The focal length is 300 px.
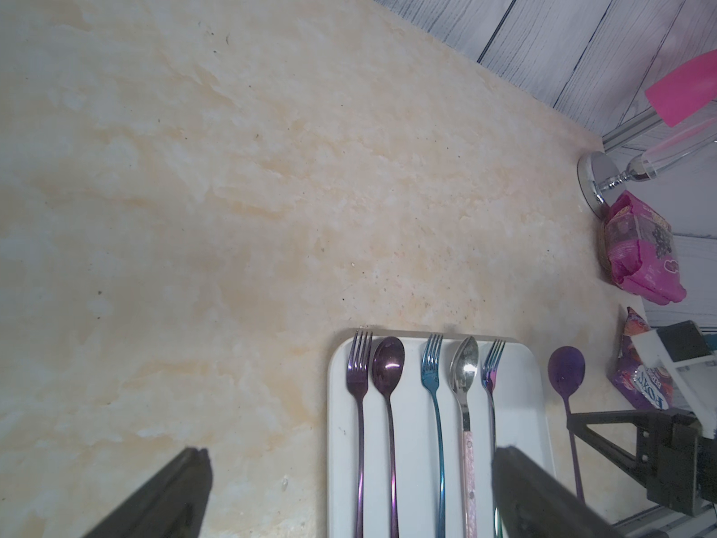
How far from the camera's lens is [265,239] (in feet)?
0.922

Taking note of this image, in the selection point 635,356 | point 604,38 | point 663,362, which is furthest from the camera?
point 604,38

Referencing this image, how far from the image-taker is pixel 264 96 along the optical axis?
0.322 meters

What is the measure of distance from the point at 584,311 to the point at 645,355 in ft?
0.842

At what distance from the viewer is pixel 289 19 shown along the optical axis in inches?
14.53

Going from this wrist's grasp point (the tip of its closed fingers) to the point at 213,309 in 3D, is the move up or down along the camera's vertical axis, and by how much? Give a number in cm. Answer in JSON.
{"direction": "up", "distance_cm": 2.1}

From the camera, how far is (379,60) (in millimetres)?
436

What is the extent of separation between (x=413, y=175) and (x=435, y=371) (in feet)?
0.766

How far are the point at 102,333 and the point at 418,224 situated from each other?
33.4cm

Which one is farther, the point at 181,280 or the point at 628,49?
the point at 628,49

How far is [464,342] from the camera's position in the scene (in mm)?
342

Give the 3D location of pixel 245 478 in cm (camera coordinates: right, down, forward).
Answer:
(-8.8, 15.2, 22.3)

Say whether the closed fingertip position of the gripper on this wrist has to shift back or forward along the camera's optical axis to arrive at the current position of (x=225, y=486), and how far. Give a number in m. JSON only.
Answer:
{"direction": "forward", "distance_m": 0.121}

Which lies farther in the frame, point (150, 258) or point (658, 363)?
point (658, 363)

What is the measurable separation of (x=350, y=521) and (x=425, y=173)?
376mm

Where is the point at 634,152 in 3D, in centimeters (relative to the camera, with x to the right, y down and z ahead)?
(65.5, -26.0, 77.9)

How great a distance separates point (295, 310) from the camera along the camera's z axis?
0.914 ft

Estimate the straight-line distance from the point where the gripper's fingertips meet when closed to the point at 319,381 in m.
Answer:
0.187

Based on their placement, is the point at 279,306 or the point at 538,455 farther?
the point at 538,455

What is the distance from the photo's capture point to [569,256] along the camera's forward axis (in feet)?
1.831

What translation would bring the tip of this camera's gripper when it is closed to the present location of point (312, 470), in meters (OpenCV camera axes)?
(-0.032, 0.108, 0.156)

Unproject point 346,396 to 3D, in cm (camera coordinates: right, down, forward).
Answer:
(-1.2, 11.1, 27.6)

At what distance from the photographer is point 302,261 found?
0.295 metres

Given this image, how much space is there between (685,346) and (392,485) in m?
0.280

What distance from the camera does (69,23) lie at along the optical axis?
241 mm

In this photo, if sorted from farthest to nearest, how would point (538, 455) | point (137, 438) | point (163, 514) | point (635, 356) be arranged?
point (635, 356)
point (538, 455)
point (137, 438)
point (163, 514)

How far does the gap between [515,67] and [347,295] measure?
598 millimetres
